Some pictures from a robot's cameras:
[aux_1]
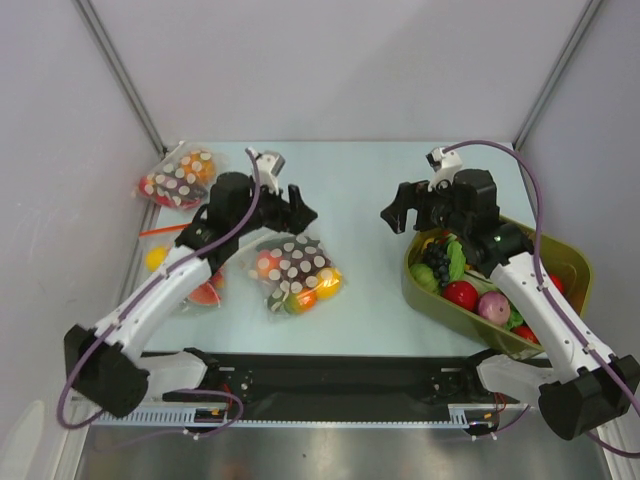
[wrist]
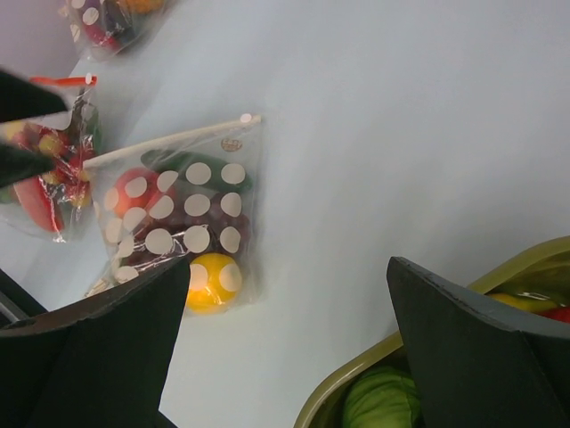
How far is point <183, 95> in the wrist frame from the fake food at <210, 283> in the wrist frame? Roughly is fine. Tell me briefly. Estimated: 0.33m.
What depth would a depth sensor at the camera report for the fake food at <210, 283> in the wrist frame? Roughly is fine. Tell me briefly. About 0.38m.
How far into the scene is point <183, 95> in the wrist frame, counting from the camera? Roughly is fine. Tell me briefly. Depth: 0.55m.
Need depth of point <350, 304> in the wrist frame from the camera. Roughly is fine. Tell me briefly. 0.41m.
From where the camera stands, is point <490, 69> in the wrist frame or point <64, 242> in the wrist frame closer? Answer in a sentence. Point <490, 69> in the wrist frame is closer to the camera.
